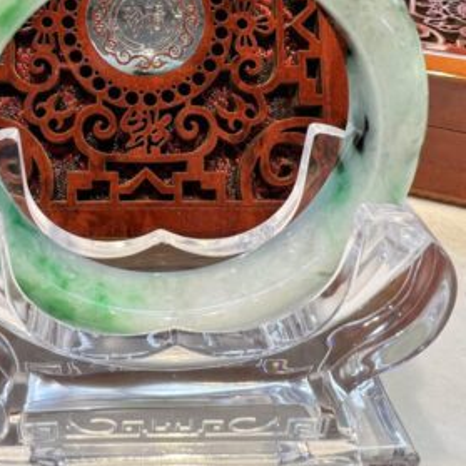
From the lens, the dark wooden carved object at x=64, y=49 is about eight inches away.
The depth at the clear acrylic display stand is seven inches.
Measured from the camera, the silver coin is eight inches away.
The distance from the camera to the spot at pixel x=87, y=157 is eight inches.
